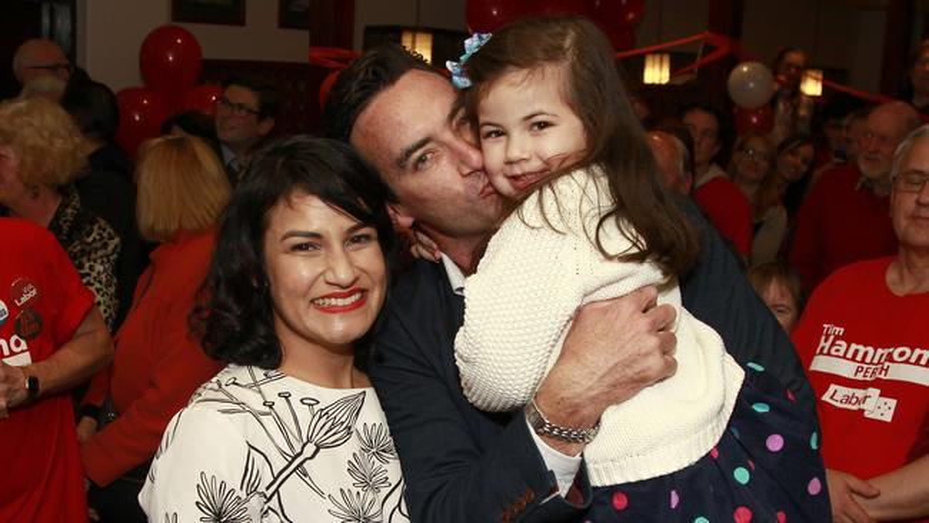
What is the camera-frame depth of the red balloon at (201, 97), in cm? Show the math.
Edges: (175, 103), (216, 103)
Real size across the line of sight ≈ 26.5 cm
Size in pixels = 216 - 175 = 41 px
Focal length ≈ 1100 px
Depth = focal length × real size / size in pixels = 1100 × 26.5 / 41 = 711.0 cm
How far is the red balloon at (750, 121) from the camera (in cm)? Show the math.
Edges: (732, 119), (772, 119)
Real size across the line of sight ≈ 34.2 cm
Size in pixels = 772 - 732 = 40 px
Depth = focal length × real size / size in pixels = 1100 × 34.2 / 40 = 940.5 cm
